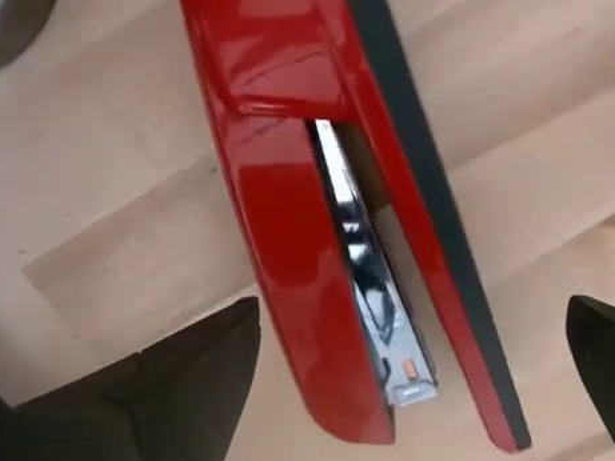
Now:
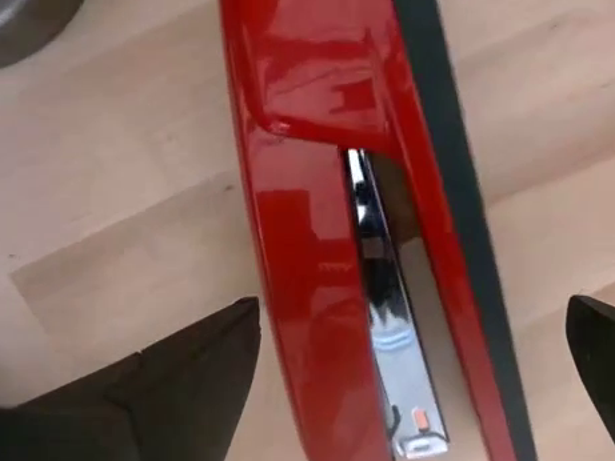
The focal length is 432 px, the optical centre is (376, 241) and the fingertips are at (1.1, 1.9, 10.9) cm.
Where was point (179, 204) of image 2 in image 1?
[168, 189]
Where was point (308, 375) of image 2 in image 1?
[308, 351]
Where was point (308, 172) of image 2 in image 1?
[279, 147]
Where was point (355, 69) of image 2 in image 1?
[309, 46]
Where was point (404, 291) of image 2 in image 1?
[384, 258]
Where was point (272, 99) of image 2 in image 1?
[237, 81]
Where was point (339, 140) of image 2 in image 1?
[303, 113]
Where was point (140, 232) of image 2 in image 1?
[136, 219]
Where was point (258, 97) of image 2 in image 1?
[223, 81]
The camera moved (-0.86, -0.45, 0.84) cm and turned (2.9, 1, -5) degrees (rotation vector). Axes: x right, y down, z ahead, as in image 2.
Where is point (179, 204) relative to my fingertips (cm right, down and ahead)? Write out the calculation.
Same point in image 1: (168, 189)
Lens distortion: small
Without the rotation = (168, 189) rotated by (-2.9, -1, 5) degrees = (164, 192)
Parallax in x = 164 - 179 = -15 px
Pixels from centre = 164 - 376 = -212 px
Depth = (focal length * move right - pixels from centre * move ahead) / parallax = (432 * (-0.86) - (-212) * 0.84) / (-15) = (-371.52 - (-178.08)) / (-15) = -193.44 / (-15) = 12.9 cm
Right of the camera = (x - centre x) * depth / focal length = (179 - 376) * 12.9 / 432 = -5.9 cm
Down from the camera = (y - centre y) * depth / focal length = (204 - 241) * 12.9 / 432 = -1.1 cm
From the fingertips = (right, down, depth) - fingertips = (-5.9, -1.1, 12.9) - (1.1, 1.9, 10.9) = (-7.0, -3.0, 2.0) cm
Between the fingers? no
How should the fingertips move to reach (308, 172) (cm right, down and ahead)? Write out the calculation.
Same point in image 1: (279, 147)
Lens distortion: small
Without the rotation = (279, 147) rotated by (-2.9, -1, 5) degrees = (280, 161)
Parallax in x = 280 - 308 = -28 px
Pixels from centre = 280 - 376 = -96 px
Depth = (focal length * move right - pixels from centre * move ahead) / parallax = (432 * (-0.86) - (-96) * 0.84) / (-28) = (-371.52 - (-80.64)) / (-28) = -290.88 / (-28) = 10.4 cm
Right of the camera = (x - centre x) * depth / focal length = (308 - 376) * 10.4 / 432 = -1.6 cm
Down from the camera = (y - centre y) * depth / focal length = (172 - 241) * 10.4 / 432 = -1.7 cm
From the fingertips = (right, down, depth) - fingertips = (-1.6, -1.7, 10.4) - (1.1, 1.9, 10.9) = (-2.7, -3.6, -0.5) cm
Between the fingers? no
